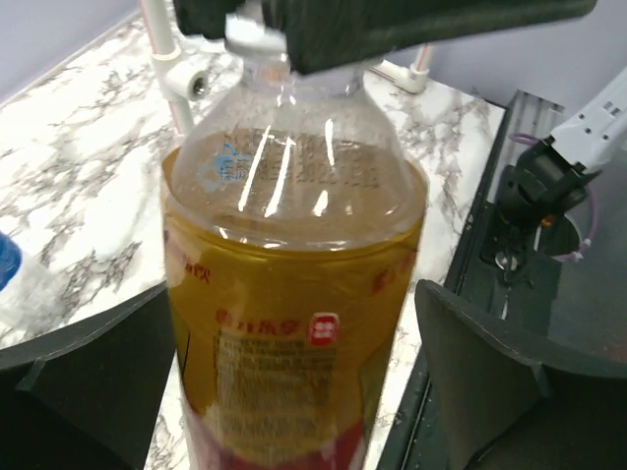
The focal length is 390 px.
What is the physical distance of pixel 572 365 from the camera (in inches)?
2.67

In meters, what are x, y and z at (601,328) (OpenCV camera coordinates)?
(0.384, 0.125, 0.503)

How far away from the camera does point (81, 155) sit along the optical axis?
562 millimetres

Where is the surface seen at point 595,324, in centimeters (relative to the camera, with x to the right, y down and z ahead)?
(37.6, 12.0, 50.4)

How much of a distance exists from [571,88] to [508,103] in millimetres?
107

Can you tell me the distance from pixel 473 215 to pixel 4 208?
2.145ft

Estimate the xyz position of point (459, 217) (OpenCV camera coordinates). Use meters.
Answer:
(0.219, -0.026, 0.577)

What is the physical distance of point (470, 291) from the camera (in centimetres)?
51.6

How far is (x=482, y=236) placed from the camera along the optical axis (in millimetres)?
560

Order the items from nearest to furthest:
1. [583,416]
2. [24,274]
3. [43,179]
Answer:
[583,416] → [24,274] → [43,179]

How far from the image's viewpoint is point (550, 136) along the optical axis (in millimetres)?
459

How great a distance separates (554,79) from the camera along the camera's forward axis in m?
0.697

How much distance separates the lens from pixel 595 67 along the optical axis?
0.654 m

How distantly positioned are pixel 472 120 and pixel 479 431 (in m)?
0.701

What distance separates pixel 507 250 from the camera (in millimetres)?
547

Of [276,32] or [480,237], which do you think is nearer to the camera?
[276,32]

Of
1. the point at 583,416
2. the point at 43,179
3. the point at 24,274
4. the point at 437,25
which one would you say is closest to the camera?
the point at 583,416

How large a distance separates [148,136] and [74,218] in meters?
0.168

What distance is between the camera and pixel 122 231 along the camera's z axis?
50.6 cm

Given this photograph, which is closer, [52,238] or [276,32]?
[276,32]

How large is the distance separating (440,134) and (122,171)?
1.687 ft

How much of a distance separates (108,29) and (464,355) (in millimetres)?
850

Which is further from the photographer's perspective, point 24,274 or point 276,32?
point 24,274
